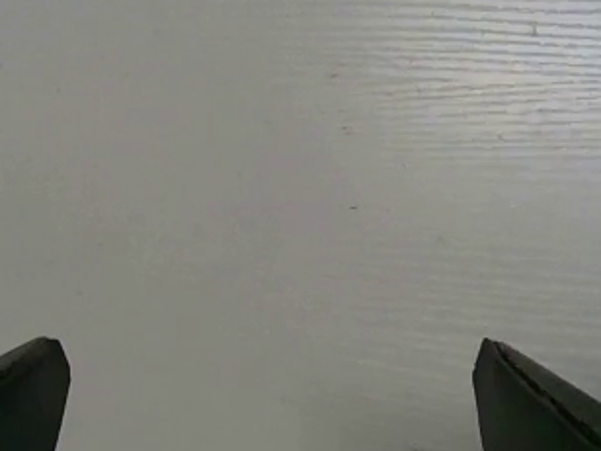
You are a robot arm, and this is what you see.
Input: Which of these two is further from the camera: pixel (356, 393), pixel (121, 397)?
Options: pixel (356, 393) | pixel (121, 397)
Output: pixel (121, 397)
Input: Tell me how far it is between pixel (356, 393) and pixel (121, 397).
Options: 4.6 inches | 2.1 inches
Output: 4.6 inches
Input: Can you tell how far pixel (8, 194) is from the camera?
Options: 23.9 inches | 14.9 inches
Output: 14.9 inches
Input: What's the 3D distance pixel (215, 389) to pixel (8, 194)?
Options: 27.8 inches | 5.8 inches | 12.7 inches
Output: 5.8 inches
Input: Estimate the distance from the camera to pixel (102, 444).
Options: 4.4 inches | 2.5 inches | 14.0 inches | 7.9 inches
Output: 14.0 inches
Input: distance camera pixel (215, 389)
Options: 27.1 inches | 6.1 inches | 12.8 inches
Output: 12.8 inches
